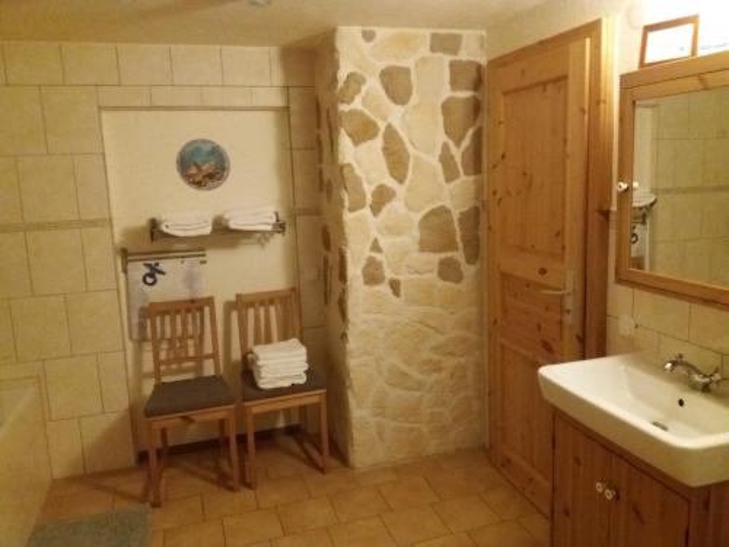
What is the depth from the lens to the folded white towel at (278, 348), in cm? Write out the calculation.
Edges: (250, 352), (306, 347)
Real size across the line of sight ≈ 28.3 cm
Size in pixels = sqrt((306 - 250)^2 + (352 - 347)^2) = 56 px
Focal length ≈ 600 px
Distance from the camera = focal length * real size / size in pixels = 600 * 28.3 / 56 = 303.2 cm
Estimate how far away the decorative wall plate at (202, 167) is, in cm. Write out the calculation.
Edges: (176, 164), (230, 164)
Real size across the line of sight ≈ 28.7 cm
Size in pixels = 230 - 176 = 54 px
Distance from the camera = focal length * real size / size in pixels = 600 * 28.7 / 54 = 318.9 cm
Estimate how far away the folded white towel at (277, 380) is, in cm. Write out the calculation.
Edges: (254, 381), (307, 378)
Real size across the line of sight ≈ 26.2 cm
Size in pixels = sqrt((307 - 254)^2 + (381 - 378)^2) = 53 px
Distance from the camera = focal length * real size / size in pixels = 600 * 26.2 / 53 = 296.6 cm
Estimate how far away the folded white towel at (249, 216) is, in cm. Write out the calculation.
Edges: (223, 217), (277, 214)
Real size across the line of sight ≈ 28.1 cm
Size in pixels = sqrt((277 - 223)^2 + (217 - 214)^2) = 54 px
Distance from the camera = focal length * real size / size in pixels = 600 * 28.1 / 54 = 312.2 cm
